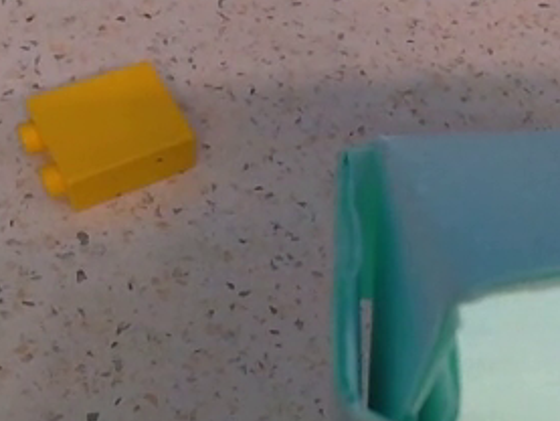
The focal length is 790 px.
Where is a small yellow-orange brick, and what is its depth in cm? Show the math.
Location: (114, 134)
Edges: (40, 160), (178, 107)
Size in the image = sqrt((178 - 40)**2 + (160 - 107)**2) = 148 px
Physical size ~ 4.1 cm
Depth = focal length * physical size / size in the image = 790 * 4.1 / 148 = 21.9 cm
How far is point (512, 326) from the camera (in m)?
0.090
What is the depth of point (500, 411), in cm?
9.5
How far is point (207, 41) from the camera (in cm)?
26.4
